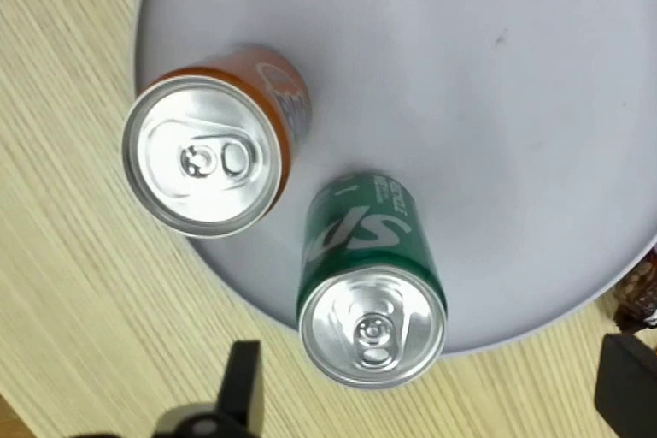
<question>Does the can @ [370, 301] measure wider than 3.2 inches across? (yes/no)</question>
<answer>No.</answer>
